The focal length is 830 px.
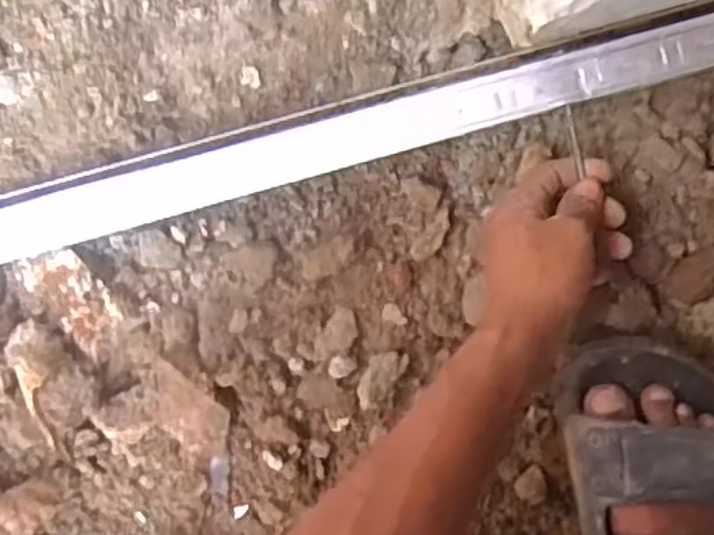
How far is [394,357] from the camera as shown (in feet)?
1.79

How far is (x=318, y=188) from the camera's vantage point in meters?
0.55

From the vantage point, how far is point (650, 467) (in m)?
0.49

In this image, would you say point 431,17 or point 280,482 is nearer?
point 431,17

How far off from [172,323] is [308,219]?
0.11m

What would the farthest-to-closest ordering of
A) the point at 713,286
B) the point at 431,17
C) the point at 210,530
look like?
the point at 210,530 → the point at 713,286 → the point at 431,17

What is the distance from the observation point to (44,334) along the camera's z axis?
1.863 ft

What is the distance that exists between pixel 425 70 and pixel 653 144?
15.3cm

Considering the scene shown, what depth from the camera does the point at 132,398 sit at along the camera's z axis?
0.58m

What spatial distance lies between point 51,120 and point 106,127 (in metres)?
0.03

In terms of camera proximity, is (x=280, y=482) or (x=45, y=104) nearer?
(x=45, y=104)

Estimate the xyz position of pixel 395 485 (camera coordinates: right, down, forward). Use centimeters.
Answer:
(1.7, 9.6, 37.7)

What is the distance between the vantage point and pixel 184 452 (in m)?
0.58

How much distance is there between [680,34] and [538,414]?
0.834ft

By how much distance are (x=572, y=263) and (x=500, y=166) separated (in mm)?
112

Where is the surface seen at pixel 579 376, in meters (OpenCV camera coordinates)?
(0.135, 0.065, 0.508)

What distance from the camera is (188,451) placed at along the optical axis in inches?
22.86

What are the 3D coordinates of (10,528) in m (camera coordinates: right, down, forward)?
(-0.231, 0.172, 0.566)

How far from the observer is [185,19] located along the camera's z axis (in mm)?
489

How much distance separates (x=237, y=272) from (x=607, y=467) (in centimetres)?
25.7

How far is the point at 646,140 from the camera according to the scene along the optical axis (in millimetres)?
522

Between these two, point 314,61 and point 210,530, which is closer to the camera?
point 314,61

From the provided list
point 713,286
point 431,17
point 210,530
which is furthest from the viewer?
point 210,530
